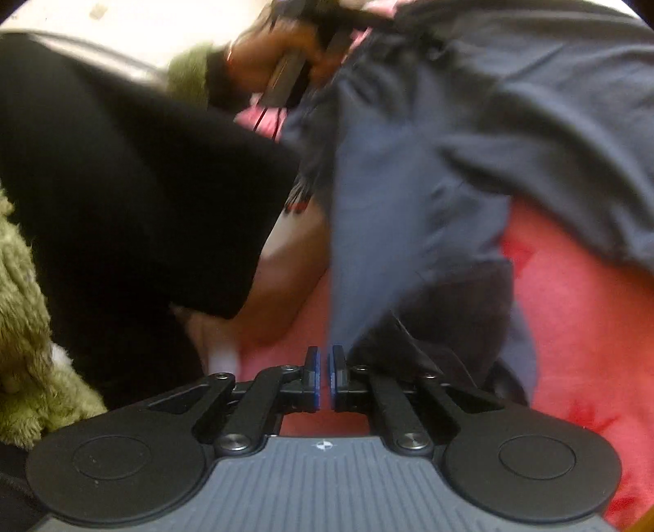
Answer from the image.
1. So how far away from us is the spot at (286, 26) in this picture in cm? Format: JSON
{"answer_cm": 19.1}
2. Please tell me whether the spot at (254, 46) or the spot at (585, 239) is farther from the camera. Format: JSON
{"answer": "spot at (254, 46)"}
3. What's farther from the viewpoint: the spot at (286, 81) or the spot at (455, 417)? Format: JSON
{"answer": "spot at (286, 81)"}
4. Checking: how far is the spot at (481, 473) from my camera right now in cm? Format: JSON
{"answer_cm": 4.4}
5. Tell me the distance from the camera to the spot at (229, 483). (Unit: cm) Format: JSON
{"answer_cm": 4.4}
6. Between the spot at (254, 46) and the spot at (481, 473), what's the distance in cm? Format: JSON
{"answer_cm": 30.7}
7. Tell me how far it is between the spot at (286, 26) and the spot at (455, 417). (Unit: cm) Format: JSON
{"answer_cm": 28.8}
